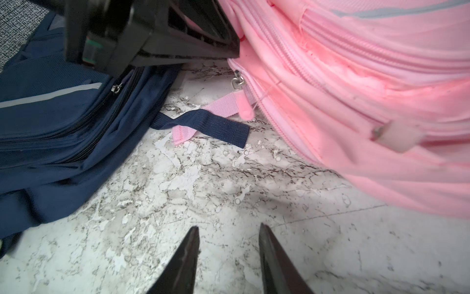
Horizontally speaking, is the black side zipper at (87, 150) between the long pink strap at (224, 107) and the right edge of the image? no
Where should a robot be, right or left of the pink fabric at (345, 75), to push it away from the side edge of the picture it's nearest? right
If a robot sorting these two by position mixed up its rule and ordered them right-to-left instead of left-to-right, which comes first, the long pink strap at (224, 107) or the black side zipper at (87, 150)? the long pink strap
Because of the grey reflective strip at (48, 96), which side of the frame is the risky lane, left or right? left
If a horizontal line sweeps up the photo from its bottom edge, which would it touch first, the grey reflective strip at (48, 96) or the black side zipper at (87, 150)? the black side zipper
